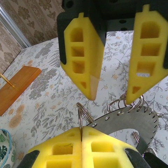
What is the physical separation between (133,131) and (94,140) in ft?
0.653

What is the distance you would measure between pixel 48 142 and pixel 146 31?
0.088 metres

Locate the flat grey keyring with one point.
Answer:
(131,123)

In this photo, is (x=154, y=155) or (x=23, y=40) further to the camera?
(x=23, y=40)

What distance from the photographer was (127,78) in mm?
335

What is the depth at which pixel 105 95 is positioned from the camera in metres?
0.326

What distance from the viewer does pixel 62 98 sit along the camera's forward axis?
37.8 centimetres

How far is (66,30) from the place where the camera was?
0.101m

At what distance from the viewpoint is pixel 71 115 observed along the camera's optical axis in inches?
12.74

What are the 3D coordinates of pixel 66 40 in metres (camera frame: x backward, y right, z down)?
(-0.103, -0.013, -0.033)

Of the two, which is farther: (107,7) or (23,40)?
(23,40)

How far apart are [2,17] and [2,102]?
0.499 meters

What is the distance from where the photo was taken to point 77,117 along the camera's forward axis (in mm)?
314

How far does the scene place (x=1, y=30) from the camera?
27.90 inches

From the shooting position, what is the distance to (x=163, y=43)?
0.268 feet

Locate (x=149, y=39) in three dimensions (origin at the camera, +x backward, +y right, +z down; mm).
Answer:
(-84, 40, -27)
